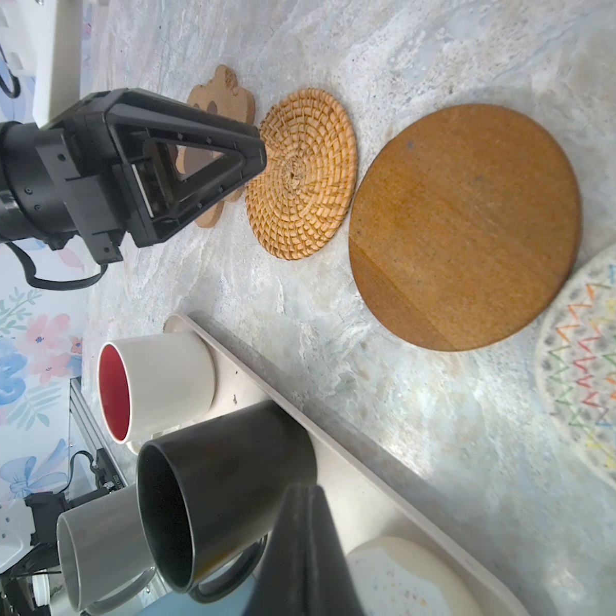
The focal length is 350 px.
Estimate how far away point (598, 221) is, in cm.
13.6
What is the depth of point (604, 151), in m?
0.134
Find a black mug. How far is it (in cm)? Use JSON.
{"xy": [218, 471], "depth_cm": 20.2}
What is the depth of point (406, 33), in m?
0.185
